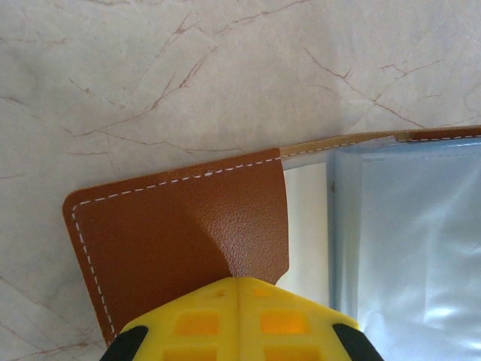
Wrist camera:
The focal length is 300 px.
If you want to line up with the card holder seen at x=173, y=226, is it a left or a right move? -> Hmm, left.
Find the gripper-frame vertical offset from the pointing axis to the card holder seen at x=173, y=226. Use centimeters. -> Nudge it 2.6 cm up.
